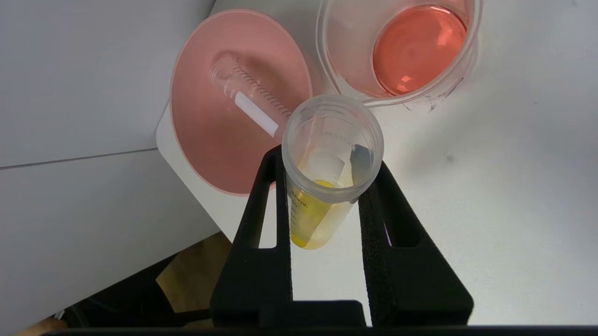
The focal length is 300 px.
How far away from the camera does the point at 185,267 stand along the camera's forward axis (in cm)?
176.4

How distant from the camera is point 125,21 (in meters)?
0.278

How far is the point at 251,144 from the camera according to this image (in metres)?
0.316

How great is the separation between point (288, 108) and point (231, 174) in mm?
83

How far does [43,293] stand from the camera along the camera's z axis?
0.486 metres

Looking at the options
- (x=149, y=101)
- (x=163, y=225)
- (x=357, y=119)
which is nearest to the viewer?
(x=357, y=119)

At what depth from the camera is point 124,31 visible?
0.930 feet

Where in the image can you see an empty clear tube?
(247,95)

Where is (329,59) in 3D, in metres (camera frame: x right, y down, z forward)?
(0.019, -0.060, 0.171)

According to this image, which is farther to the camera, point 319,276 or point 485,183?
point 319,276

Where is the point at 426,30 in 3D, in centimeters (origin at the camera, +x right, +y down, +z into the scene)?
(10.2, -10.6, 23.3)

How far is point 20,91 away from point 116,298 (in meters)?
0.825

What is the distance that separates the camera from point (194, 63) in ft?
0.914

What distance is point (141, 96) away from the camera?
1.159ft

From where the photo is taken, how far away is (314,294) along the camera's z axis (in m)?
0.332

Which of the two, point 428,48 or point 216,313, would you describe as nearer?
point 216,313

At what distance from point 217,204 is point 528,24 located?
34.4 centimetres

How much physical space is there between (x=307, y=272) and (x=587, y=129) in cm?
26.6
